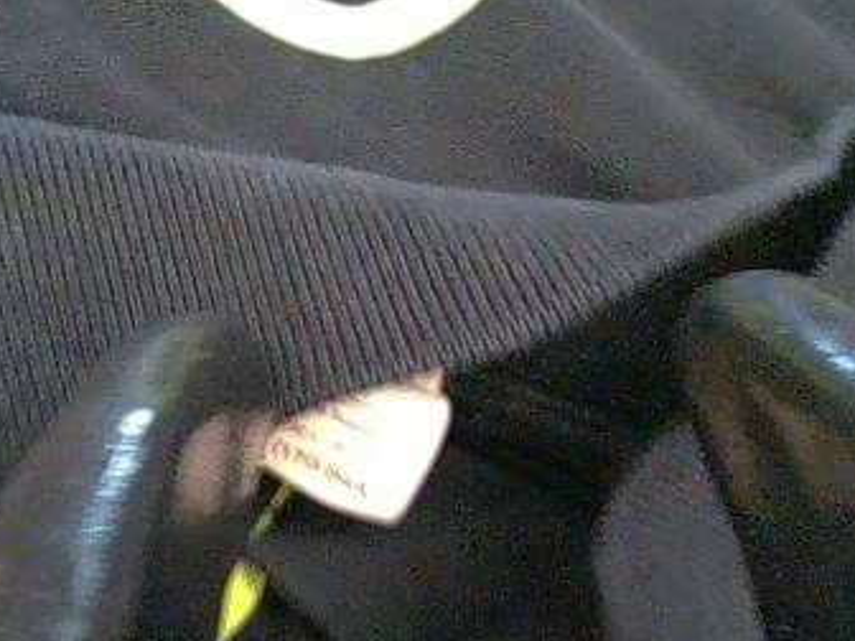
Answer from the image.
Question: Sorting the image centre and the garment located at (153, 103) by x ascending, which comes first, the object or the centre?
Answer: the object

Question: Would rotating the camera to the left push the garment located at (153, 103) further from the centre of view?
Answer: no

